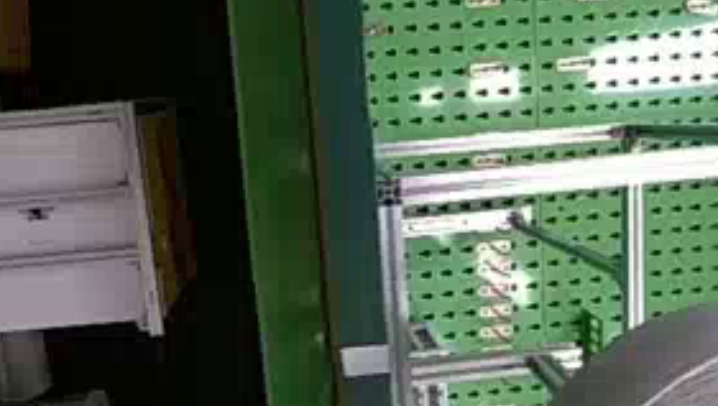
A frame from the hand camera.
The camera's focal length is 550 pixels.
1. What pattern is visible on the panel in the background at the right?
The panel has regular rows of small dark holes.
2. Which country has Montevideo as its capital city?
Montevideo is the capital city of Uruguay.
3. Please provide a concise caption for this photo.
A silvery metal frame stands before a perforated green panel, with a pale drawer-like unit at the left.
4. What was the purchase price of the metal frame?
The photo cannot show that.
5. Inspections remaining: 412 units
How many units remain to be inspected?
There are 412 units remaining to be inspected.
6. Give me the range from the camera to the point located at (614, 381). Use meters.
About 0.288 meters.
